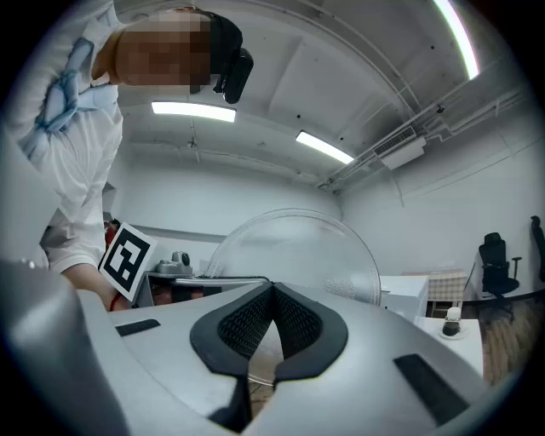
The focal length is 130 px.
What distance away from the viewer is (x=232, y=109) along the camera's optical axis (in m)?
1.275

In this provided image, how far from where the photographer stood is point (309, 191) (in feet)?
10.999

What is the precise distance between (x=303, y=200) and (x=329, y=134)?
1.618 m

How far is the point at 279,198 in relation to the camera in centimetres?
294.0

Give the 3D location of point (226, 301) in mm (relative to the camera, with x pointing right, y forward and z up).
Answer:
(-32, 74, -53)

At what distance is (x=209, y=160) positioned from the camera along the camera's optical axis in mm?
2483

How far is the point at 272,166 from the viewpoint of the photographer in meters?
2.760

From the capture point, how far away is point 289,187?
312.3cm

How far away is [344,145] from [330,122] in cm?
70.9

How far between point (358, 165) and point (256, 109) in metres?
2.447

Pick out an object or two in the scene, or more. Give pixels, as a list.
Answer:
- plate [298,247]

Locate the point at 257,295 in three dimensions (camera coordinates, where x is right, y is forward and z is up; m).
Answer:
(-0.012, 0.085, -0.055)

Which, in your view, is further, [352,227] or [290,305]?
[352,227]

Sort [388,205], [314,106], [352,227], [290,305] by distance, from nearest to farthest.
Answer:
[290,305] → [314,106] → [388,205] → [352,227]

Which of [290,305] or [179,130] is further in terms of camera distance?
[179,130]

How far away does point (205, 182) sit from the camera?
2.387 metres

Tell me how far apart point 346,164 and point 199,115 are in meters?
2.798

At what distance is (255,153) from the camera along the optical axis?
98.60 inches
